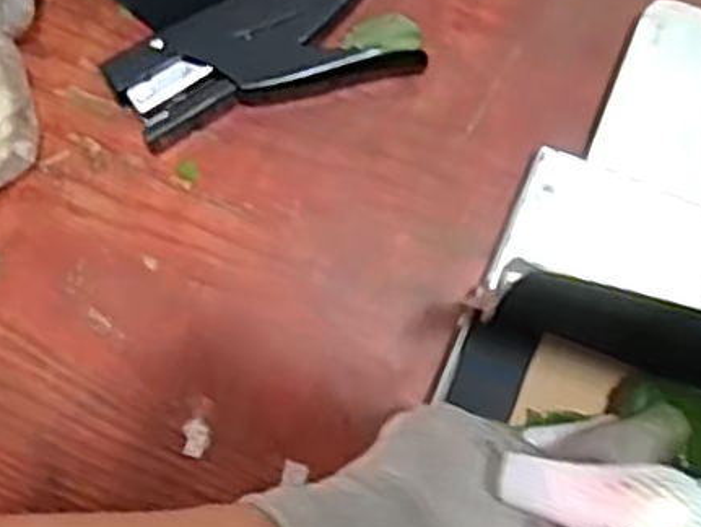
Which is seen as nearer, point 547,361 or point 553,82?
point 547,361

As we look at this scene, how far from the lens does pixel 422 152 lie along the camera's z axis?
1.690 feet

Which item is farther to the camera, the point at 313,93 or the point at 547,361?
the point at 313,93

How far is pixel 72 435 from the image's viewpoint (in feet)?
1.609

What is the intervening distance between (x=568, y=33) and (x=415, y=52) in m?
0.081

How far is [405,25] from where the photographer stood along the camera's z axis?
1.695 feet

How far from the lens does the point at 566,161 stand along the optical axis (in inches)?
19.26

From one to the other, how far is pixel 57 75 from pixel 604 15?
0.278 m

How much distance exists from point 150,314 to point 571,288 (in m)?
0.198

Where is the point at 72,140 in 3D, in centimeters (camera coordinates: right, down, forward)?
(-13.9, -6.1, 51.5)

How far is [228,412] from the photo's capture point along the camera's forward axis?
0.493m

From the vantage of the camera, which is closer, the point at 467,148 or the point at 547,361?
the point at 547,361

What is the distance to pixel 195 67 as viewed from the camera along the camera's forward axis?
50.1 cm

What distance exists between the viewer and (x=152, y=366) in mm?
495

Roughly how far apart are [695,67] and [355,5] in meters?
0.169

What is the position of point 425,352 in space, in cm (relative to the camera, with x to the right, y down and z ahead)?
(3.5, 4.2, 49.3)

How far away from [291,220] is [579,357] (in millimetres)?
152

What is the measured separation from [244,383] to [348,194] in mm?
105

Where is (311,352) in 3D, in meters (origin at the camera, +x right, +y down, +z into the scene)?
(-0.019, 0.042, 0.498)

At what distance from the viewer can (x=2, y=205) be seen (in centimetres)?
50.9

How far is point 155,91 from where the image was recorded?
19.56 inches
